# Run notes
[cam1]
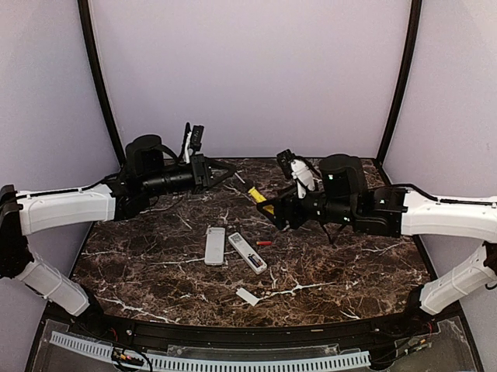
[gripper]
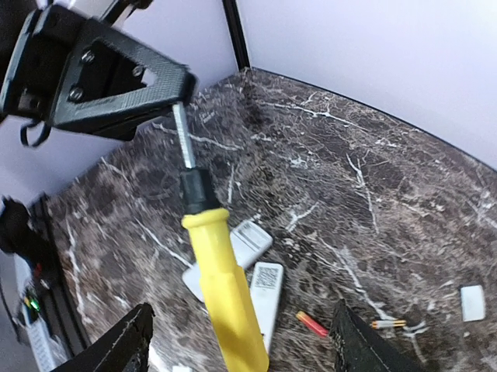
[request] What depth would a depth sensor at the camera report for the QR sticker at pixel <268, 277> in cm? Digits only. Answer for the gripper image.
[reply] 32.2
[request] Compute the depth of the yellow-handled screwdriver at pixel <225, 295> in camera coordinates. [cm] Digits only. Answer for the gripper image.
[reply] 9.9
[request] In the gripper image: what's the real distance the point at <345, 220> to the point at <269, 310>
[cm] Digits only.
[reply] 17.5
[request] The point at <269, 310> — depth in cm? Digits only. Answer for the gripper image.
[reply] 29.3
